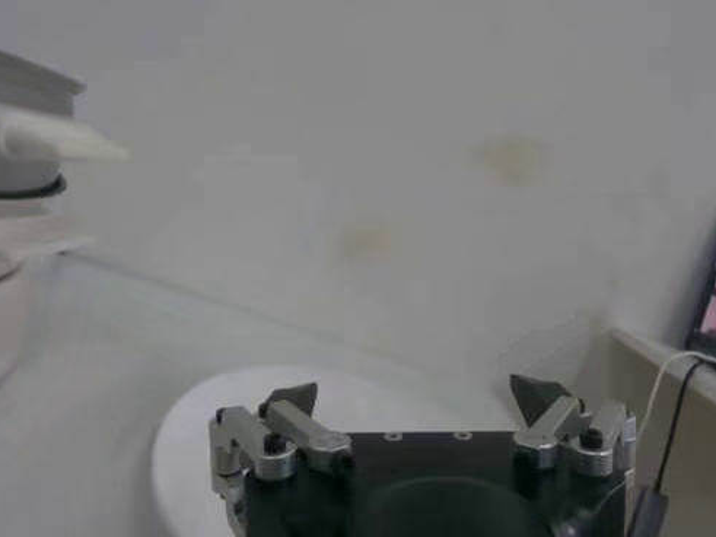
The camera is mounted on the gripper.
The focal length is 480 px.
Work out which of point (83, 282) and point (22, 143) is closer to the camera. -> point (22, 143)
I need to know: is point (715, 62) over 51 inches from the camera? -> no
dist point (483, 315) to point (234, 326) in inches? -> 13.4 inches
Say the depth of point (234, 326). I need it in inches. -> 23.4 inches
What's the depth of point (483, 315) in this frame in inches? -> 26.7 inches
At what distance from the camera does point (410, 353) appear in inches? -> 26.9 inches
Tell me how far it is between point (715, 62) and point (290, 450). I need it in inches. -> 30.8 inches
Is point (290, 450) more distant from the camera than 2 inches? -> yes
